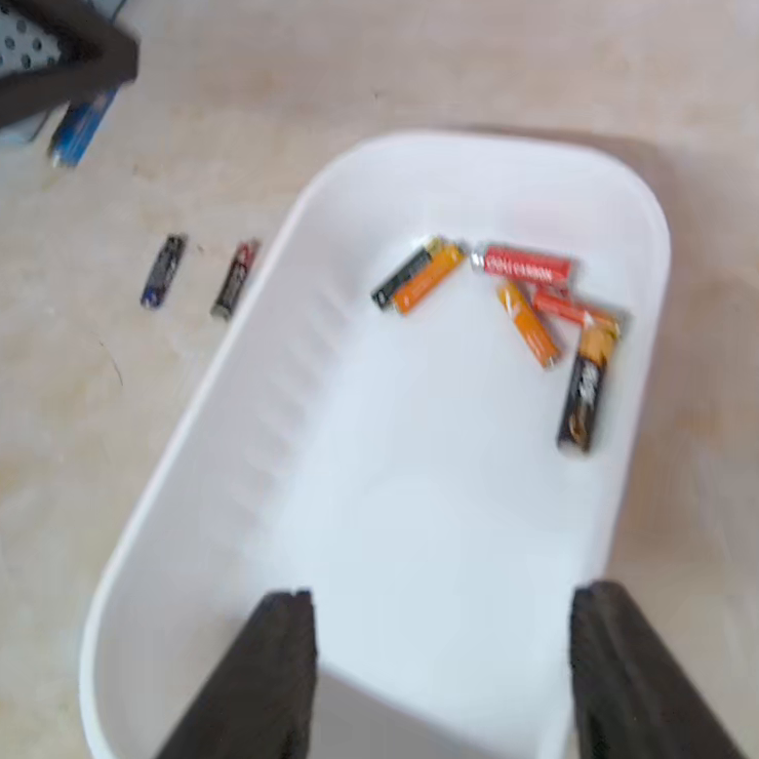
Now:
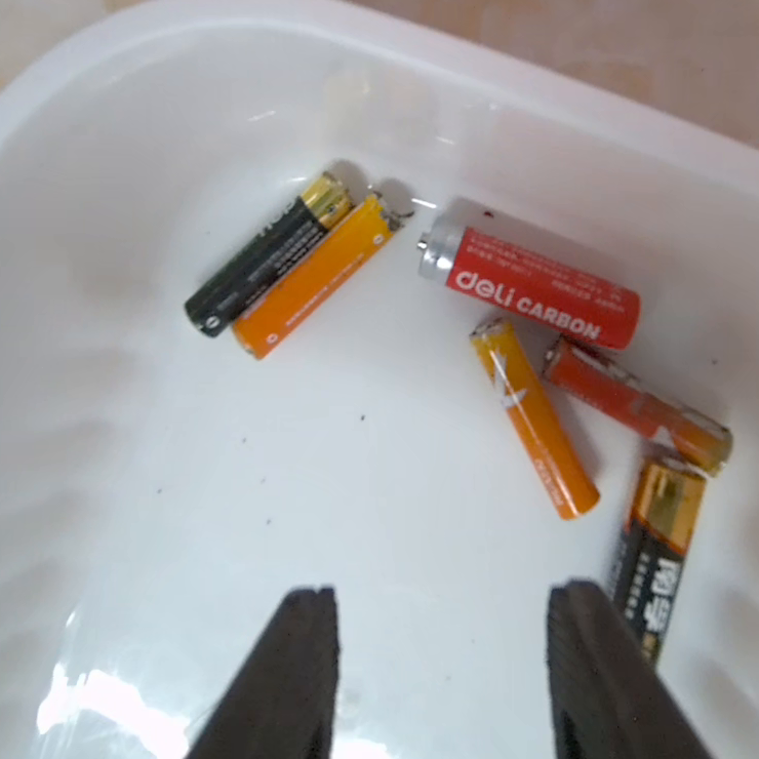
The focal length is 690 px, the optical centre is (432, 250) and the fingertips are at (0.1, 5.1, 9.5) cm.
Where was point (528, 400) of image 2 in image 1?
[522, 313]
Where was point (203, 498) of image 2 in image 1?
[373, 382]
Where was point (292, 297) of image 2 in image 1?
[419, 288]
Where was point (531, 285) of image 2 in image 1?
[523, 262]
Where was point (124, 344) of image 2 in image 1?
[345, 313]
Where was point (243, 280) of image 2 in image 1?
[398, 283]
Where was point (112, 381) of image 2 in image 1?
[338, 330]
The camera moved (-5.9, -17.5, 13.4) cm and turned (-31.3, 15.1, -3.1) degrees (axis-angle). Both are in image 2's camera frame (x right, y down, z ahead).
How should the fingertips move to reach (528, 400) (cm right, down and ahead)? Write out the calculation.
In image 1: (522, 313)
Lens distortion: small
Without the rotation = (522, 313) rotated by (31.3, -15.1, 3.1) degrees = (341, -90)
Parallax in y = -90 - 400 = -490 px
Pixels from centre = -90 - 250 = -340 px
Depth = (focal length * move down - pixels from centre * move ahead) / parallax = (690 * (-17.5) - (-340) * 13.4) / (-490) = (-12075 - (-4556)) / (-490) = -7519 / (-490) = 15.3 cm
Right of the camera: about 2.1 cm
Down from the camera: about 3.1 cm
From the fingertips = (right, down, depth) - fingertips = (2.1, 3.1, 15.3) - (0.1, 5.1, 9.5) = (2.0, -2.0, 5.8) cm
Between the fingers? no
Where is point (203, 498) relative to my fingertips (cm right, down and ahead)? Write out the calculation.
In image 1: (373, 382)
Lens distortion: small
Without the rotation = (373, 382) rotated by (31.3, -15.1, 3.1) degrees = (171, -23)
Parallax in y = -23 - 498 = -521 px
Pixels from centre = -23 - 250 = -273 px
Depth = (focal length * move down - pixels from centre * move ahead) / parallax = (690 * (-17.5) - (-273) * 13.4) / (-521) = (-12075 - (-3658.2)) / (-521) = -8416.8 / (-521) = 16.2 cm
Right of the camera: about -5.4 cm
Down from the camera: about 5.5 cm
From the fingertips = (right, down, depth) - fingertips = (-5.4, 5.5, 16.2) - (0.1, 5.1, 9.5) = (-5.5, 0.4, 6.7) cm
Between the fingers? no
